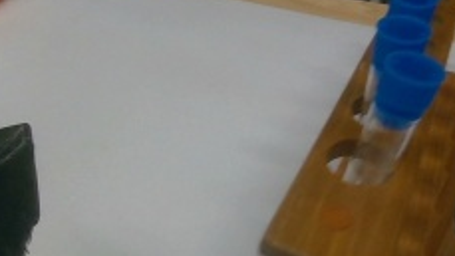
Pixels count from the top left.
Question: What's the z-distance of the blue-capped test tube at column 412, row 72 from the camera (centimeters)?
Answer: Around 12.3 centimeters.

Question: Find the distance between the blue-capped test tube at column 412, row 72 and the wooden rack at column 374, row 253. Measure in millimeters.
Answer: Around 52 millimeters.

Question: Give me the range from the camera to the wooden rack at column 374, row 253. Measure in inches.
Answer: Around 4.7 inches.

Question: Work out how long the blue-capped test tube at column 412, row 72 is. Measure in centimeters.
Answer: Around 4.4 centimeters.

